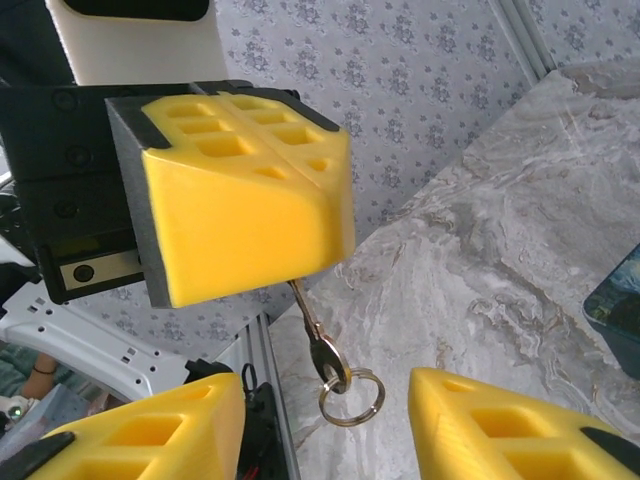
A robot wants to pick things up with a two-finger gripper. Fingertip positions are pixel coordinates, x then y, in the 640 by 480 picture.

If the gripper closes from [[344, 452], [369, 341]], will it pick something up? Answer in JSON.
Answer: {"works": true}

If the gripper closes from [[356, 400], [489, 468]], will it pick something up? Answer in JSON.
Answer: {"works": false, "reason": "finger_hits_object"}

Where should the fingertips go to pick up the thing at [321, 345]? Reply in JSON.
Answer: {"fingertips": [[341, 434], [381, 356]]}

